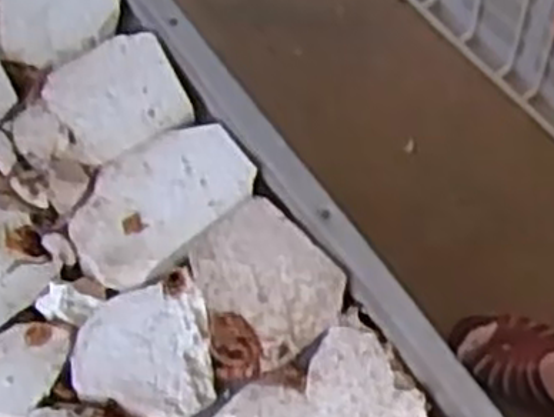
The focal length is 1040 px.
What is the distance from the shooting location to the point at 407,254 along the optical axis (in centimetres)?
113.1

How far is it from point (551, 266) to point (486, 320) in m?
0.094

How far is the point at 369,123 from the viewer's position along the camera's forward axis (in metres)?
1.201

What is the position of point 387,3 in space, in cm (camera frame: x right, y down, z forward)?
(13.7, -25.4, 130.8)

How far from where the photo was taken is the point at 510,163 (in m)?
1.189

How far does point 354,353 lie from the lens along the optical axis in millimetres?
444

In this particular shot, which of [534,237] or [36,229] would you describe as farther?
[534,237]

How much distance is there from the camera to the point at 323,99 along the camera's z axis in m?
1.204

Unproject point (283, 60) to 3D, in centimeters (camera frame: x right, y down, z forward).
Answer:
(0.7, -17.0, 121.1)

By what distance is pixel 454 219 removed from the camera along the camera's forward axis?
1153mm

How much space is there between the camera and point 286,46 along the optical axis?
1.219m

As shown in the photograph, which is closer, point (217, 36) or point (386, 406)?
point (386, 406)

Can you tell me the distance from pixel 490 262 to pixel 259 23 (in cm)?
38.7

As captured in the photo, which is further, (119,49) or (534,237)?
(534,237)

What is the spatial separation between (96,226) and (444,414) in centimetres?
18.1

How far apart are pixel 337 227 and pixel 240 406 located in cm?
9.4

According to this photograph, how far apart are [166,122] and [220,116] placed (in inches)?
1.05

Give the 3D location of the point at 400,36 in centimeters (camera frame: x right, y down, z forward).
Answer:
(14.9, -20.8, 127.6)

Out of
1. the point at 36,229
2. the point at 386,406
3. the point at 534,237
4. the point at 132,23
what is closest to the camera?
the point at 386,406

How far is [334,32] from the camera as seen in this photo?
4.124ft

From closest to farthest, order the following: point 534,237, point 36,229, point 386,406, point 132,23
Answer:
point 386,406
point 36,229
point 132,23
point 534,237

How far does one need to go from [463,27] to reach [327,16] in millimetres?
163

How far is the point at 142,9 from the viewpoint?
53.2cm
